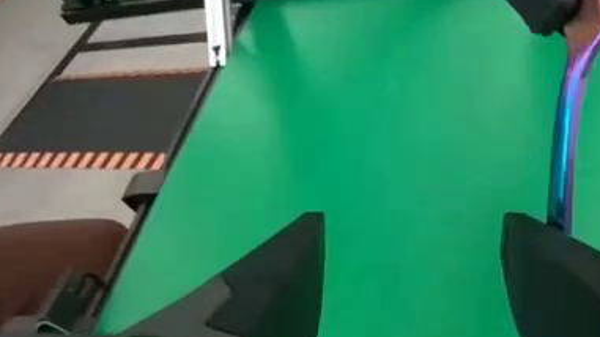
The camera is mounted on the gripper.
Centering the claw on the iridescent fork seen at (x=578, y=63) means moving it 36 mm to the right and 32 mm up.
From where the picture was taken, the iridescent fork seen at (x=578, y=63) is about 113 mm away.
